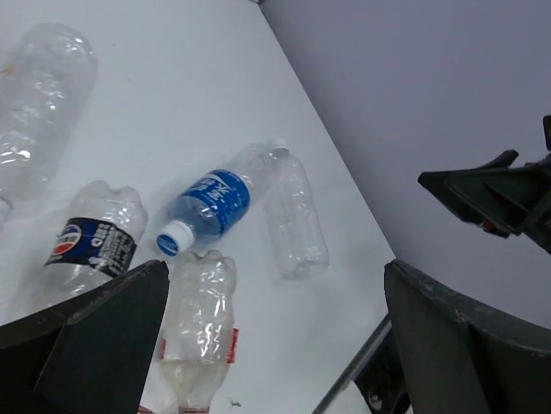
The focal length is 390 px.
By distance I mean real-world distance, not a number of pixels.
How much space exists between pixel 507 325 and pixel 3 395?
0.305 feet

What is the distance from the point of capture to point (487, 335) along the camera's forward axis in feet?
0.23

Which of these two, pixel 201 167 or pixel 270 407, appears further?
pixel 201 167

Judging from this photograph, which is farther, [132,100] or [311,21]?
[311,21]

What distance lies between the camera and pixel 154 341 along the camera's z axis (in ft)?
0.44

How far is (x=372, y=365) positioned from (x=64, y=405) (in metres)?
0.54

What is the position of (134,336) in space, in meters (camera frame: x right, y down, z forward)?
(-0.042, 0.039, 0.116)

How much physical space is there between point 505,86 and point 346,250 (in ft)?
1.37

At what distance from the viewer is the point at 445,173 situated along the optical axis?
0.44m

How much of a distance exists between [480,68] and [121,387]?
79.8 cm

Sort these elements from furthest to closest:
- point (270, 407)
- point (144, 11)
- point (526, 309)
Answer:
point (526, 309) > point (144, 11) > point (270, 407)

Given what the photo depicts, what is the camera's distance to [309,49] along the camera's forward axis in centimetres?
89.5

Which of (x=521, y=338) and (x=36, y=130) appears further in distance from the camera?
(x=36, y=130)

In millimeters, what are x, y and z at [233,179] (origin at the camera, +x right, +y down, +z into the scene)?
(-46, -30, 433)

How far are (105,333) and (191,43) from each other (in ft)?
1.93

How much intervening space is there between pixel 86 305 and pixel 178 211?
0.31 metres

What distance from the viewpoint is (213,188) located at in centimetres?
40.9

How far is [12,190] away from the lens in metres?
0.30

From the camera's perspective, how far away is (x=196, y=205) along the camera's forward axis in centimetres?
39.3

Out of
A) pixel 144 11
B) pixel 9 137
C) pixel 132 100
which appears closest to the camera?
pixel 9 137

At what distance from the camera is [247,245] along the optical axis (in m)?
0.49

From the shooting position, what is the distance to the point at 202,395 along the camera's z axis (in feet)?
1.11

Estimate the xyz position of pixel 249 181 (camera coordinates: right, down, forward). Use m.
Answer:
(-0.035, -0.034, 0.535)
